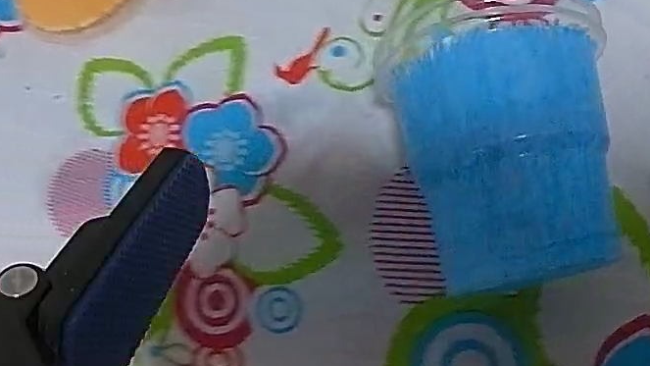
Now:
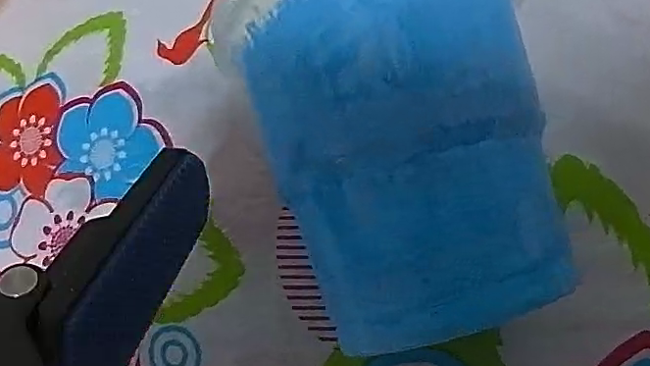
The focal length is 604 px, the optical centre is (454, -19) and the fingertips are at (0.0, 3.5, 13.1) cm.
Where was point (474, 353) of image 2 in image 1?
[518, 319]
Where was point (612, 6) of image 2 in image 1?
[639, 66]
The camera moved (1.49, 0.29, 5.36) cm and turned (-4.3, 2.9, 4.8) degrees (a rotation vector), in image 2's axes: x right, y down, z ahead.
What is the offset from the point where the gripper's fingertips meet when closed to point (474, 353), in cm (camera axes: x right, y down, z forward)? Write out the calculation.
Match in image 1: (518, 319)
Lens distortion: noticeable, but triangulation still works here
Corrected for the turn = (518, 319) rotated by (4.3, -2.9, -4.8) degrees = (510, 255)
Shift in y = 255 - 353 = -98 px
Pixels from centre = 255 - (-19) = 274 px
Depth = (focal length × move down - pixels from centre × move ahead) / shift = (604 × 0.29 - 274 × 5.36) / (-98) = (175.16 - 1468.64) / (-98) = -1293.48 / (-98) = 13.2 cm
Right of the camera ≈ 0.5 cm
Down from the camera ≈ 9.4 cm
Offset = (right, down, depth) - fingertips = (0.5, 9.4, 13.2) - (0.0, 3.5, 13.1) = (0.5, 5.9, 0.1) cm
Would closing now pinch that exact spot? no
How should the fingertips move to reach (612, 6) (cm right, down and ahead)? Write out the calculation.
Match in image 1: (639, 66)
Lens distortion: small
Corrected for the turn = (639, 66) rotated by (4.3, -2.9, -4.8) degrees = (609, 5)
Shift in x = 609 - 612 = -3 px, too small to triangulate
Depth by eye ≈ 20.3 cm
Right of the camera = (x - centre x) × depth / focal length = (612 - 454) × 20.3 / 604 = 5.3 cm
Down from the camera = (y - centre y) × depth / focal length = (6 - (-19)) × 20.3 / 604 = 0.8 cm
Offset = (right, down, depth) - fingertips = (5.3, 0.8, 20.3) - (0.0, 3.5, 13.1) = (5.3, -2.7, 7.2) cm
Would closing now pinch that exact spot? no
